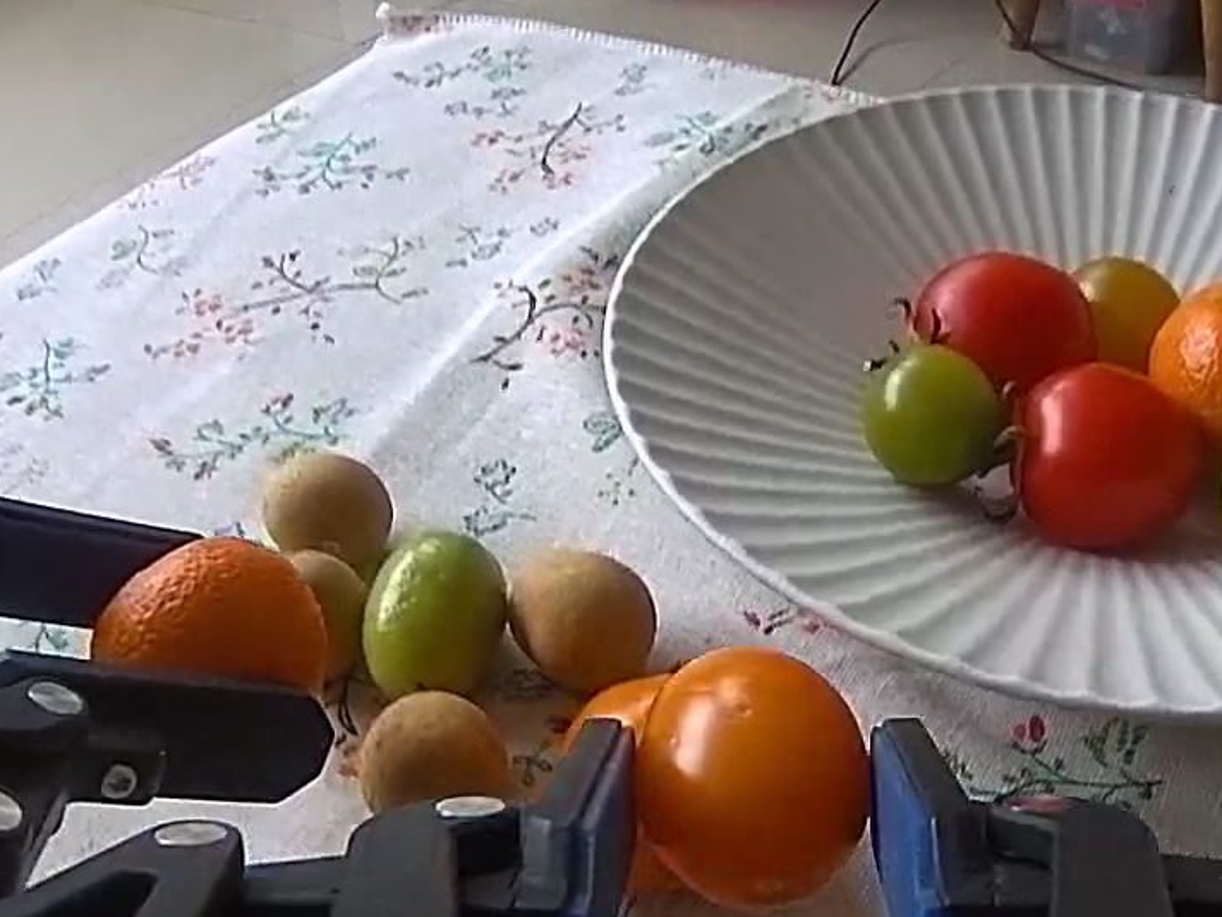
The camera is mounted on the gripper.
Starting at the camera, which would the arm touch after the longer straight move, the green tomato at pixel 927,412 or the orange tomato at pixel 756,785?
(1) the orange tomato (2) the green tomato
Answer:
2
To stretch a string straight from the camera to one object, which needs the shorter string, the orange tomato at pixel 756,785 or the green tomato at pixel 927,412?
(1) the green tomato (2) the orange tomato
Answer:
2
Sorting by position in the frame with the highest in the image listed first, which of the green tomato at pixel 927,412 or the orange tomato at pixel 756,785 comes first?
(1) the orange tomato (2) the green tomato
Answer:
2
